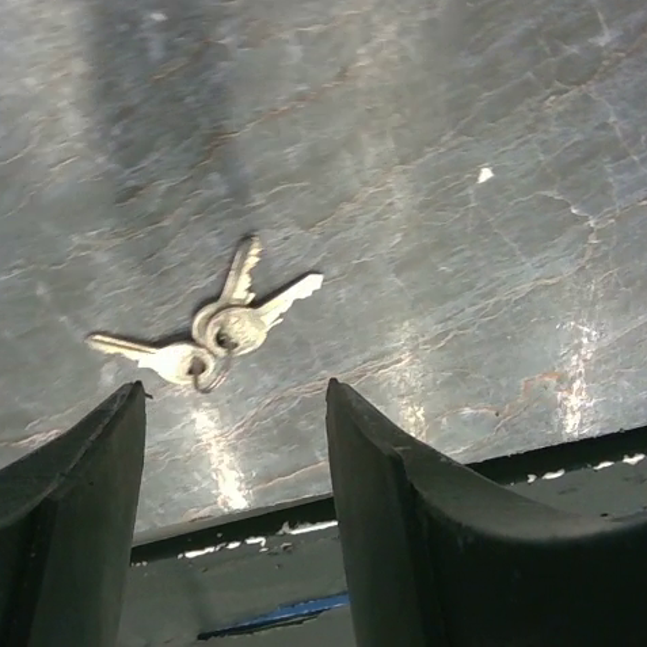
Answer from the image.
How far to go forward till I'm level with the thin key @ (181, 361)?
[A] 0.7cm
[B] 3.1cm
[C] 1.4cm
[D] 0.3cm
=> B
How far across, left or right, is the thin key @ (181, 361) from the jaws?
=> left by 1.8cm
